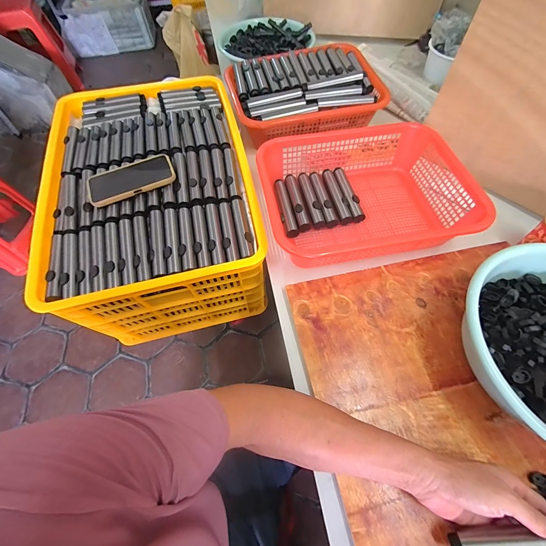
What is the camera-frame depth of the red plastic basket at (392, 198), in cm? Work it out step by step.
Opposite edges: (271, 228), (487, 193)
True size across the view ≈ 45.1 cm
Size in the image = √((487 − 271)² + (228 − 193)²) = 219 px
Focal length ≈ 270 px
Depth = focal length × true size ÷ size in the image = 270 × 45.1 ÷ 219 = 55.6 cm
